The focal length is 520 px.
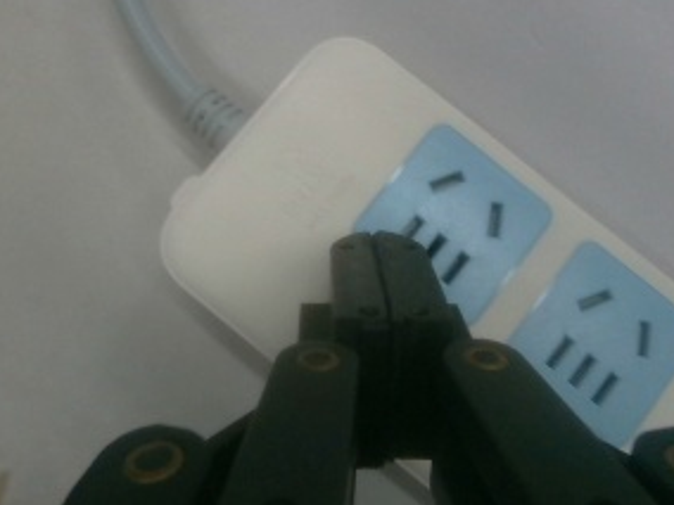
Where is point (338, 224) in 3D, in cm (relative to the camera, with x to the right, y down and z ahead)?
(0.0, -0.6, 11.5)

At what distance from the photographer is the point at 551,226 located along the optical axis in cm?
11.8

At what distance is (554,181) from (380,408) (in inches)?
4.04

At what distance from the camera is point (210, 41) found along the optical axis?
0.475 ft

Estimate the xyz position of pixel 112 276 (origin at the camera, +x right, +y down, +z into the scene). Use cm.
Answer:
(-6.1, 0.6, 13.9)

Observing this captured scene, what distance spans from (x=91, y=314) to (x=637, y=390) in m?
0.135

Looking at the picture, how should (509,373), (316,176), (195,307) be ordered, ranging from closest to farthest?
(509,373) < (316,176) < (195,307)

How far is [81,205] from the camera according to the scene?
139 millimetres

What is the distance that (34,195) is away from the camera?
0.454 ft

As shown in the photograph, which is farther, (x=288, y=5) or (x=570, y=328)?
(x=288, y=5)

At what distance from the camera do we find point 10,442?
0.439ft

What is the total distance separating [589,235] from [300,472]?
0.311ft

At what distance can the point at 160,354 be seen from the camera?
0.138 meters

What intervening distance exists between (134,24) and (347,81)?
62 mm

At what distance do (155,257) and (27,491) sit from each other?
69 mm

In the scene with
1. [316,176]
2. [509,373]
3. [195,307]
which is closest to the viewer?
[509,373]

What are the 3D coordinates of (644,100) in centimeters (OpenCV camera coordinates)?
(9.2, -4.6, 15.5)

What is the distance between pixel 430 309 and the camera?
0.077 m

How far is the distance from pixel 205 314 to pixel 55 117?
69mm

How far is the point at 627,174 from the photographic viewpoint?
0.501 ft

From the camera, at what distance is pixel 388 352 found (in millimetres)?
75

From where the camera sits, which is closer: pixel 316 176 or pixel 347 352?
pixel 347 352

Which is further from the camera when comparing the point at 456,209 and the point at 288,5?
the point at 288,5
